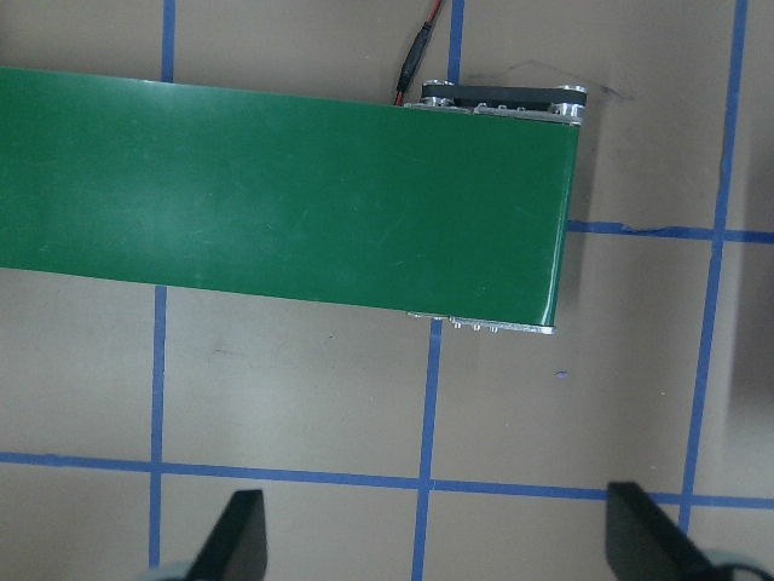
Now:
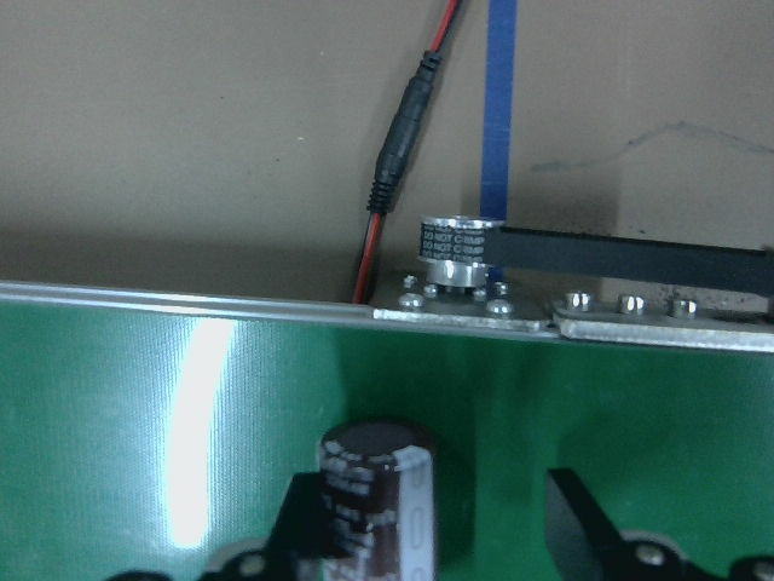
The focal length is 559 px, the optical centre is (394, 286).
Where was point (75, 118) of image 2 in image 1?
[262, 40]
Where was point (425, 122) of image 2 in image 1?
[423, 53]
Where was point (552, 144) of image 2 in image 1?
[478, 66]
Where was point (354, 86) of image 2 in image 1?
[393, 35]
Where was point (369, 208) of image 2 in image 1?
[397, 88]
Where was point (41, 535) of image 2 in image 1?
[261, 196]
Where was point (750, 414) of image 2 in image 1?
[541, 147]
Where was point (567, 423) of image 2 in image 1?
[476, 149]
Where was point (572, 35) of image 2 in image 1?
[487, 20]
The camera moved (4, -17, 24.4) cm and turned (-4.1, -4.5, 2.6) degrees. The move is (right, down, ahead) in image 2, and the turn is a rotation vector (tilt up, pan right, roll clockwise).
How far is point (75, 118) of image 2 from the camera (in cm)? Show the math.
Same point in image 1: (262, 40)
Lens distortion: small
Corrected for the turn = (262, 40) rotated by (4.1, 4.5, -2.6) degrees = (292, 1)
Parallax in x = 292 − 75 = 217 px
Pixels from centre = 292 − 394 = -102 px
Depth = (focal length × move right − pixels from centre × move ahead) ÷ parallax = (559 × 4 − (-102) × 24.4) ÷ 217 = (2236 − (-2488.8)) ÷ 217 = 4724.8 ÷ 217 = 21.8 cm
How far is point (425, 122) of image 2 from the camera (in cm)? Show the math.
Same point in image 1: (423, 53)
Lens distortion: small
Corrected for the turn = (423, 53) rotated by (4.1, 4.5, -2.6) degrees = (457, 1)
Parallax in y = 1 − 122 = -121 px
Pixels from centre = 1 − 286 = -285 px
Depth = (focal length × move down − pixels from centre × move ahead) ÷ parallax = (559 × (-17) − (-285) × 24.4) ÷ (-121) = (-9503 − (-6954)) ÷ (-121) = -2549 ÷ (-121) = 21.1 cm
